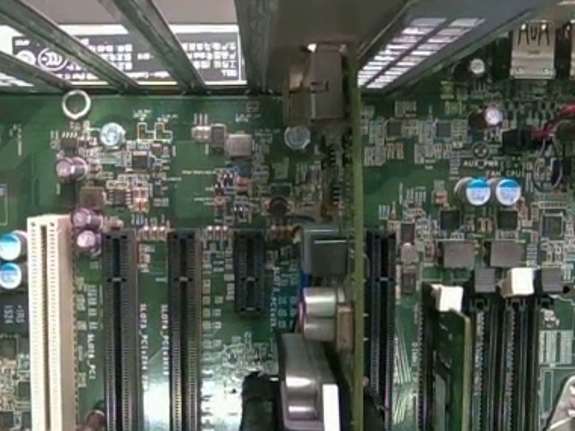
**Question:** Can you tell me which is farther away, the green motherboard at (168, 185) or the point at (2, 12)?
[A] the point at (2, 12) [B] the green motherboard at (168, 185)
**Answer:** B

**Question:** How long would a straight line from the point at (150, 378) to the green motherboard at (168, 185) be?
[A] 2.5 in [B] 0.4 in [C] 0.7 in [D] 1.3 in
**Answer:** A

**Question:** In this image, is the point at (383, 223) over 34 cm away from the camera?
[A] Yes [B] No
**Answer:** B

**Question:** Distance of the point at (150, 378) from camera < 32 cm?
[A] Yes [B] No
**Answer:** A

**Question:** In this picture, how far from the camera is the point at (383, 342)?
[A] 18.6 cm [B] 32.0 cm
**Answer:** A

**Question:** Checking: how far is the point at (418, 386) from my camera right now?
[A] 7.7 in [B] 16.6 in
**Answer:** A

